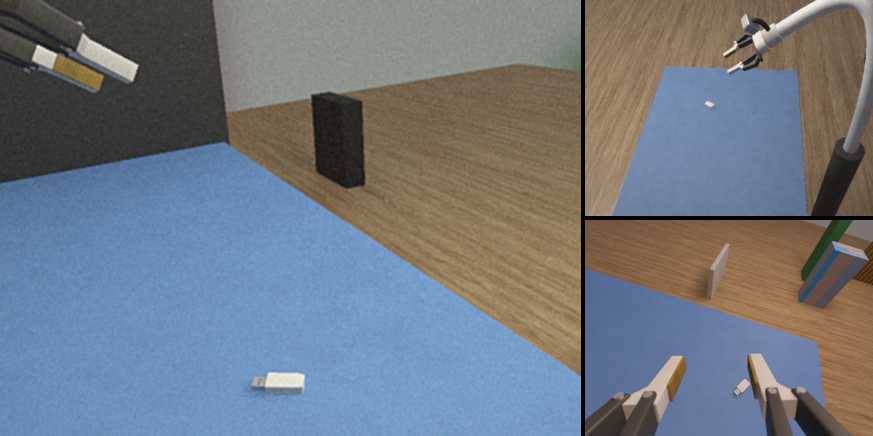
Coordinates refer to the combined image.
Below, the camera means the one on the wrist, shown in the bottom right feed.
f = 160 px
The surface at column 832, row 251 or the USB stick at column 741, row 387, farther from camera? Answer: the surface at column 832, row 251
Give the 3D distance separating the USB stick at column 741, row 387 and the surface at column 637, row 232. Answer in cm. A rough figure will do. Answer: 254 centimetres
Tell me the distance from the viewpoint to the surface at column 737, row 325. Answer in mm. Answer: 494 millimetres
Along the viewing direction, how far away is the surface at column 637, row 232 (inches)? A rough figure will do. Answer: 82 inches
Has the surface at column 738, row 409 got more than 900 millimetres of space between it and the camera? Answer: no
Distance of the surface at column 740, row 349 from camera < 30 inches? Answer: yes
